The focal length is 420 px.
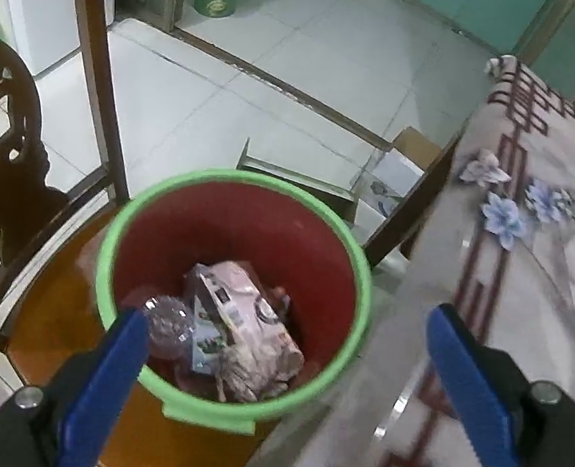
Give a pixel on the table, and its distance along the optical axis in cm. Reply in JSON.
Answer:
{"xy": [563, 317], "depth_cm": 33.7}

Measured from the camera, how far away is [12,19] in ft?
3.258

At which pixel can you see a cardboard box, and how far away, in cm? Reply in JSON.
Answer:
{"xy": [401, 162], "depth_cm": 116.6}

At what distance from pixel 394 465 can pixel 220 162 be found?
43.78 inches

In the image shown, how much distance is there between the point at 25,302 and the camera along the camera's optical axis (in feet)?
1.734

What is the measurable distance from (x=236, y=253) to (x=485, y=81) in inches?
79.40

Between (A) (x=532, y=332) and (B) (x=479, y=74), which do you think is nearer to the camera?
(A) (x=532, y=332)

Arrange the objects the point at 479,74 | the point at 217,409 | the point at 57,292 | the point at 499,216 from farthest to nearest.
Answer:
the point at 479,74 → the point at 57,292 → the point at 499,216 → the point at 217,409

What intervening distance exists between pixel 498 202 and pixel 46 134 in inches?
50.23

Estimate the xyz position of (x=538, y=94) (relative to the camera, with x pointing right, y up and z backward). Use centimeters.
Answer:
(40.0, 21.3, -54.3)

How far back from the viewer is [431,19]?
2155 mm

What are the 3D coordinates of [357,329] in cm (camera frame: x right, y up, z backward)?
(6.0, -8.2, -34.6)

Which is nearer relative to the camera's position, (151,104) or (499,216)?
(499,216)

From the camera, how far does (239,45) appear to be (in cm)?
156.8

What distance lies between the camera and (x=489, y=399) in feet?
0.256

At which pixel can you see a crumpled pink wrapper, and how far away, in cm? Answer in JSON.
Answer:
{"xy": [249, 337], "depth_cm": 48.1}

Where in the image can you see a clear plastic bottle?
(165, 320)

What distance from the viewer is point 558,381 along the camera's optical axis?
300 mm

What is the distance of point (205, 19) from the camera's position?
1614 millimetres

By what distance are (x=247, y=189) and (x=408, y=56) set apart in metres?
1.758

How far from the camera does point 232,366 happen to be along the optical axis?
0.466 meters
